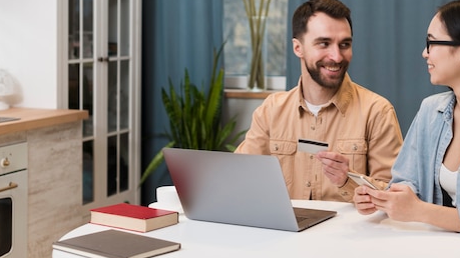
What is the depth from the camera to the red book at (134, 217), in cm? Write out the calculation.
Edge pixels: (91, 210), (175, 224)
Actual span across the line of sight ~ 23.0 cm
Span in the image = sqrt((175 - 91)**2 + (224 - 210)**2) = 85 px
Focal length ~ 820 px
Distance from the camera = focal length * actual span / span in the image = 820 * 23.0 / 85 = 221.9 cm
